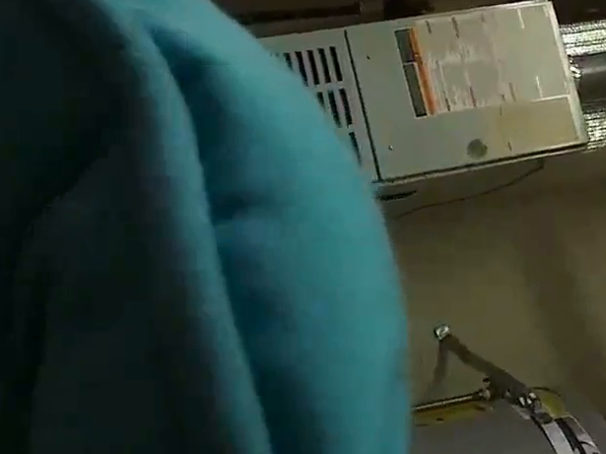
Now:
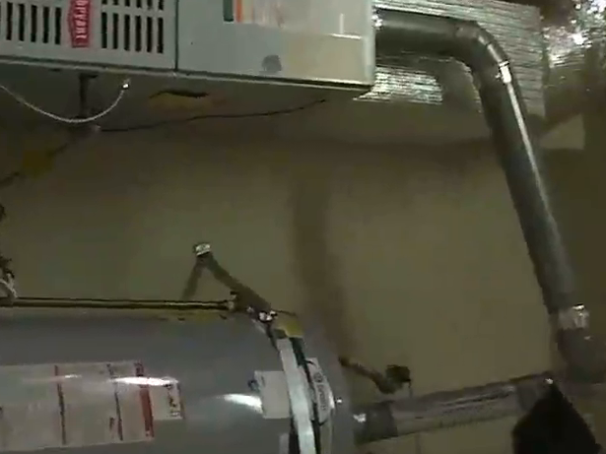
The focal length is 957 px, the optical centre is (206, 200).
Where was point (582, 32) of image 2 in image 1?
out of view
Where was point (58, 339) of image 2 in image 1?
out of view
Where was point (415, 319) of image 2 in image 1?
out of view
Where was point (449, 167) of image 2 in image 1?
out of view
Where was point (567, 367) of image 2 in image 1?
out of view
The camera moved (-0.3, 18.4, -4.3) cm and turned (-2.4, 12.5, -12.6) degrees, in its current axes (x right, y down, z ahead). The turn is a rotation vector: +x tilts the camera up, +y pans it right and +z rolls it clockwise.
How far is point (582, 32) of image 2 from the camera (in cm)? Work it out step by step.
Same point in image 1: out of view, so can't triangulate
Estimated depth: about 268.8 cm
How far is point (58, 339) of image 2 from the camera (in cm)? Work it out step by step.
Same point in image 1: out of view, so can't triangulate
Estimated depth: about 210.9 cm
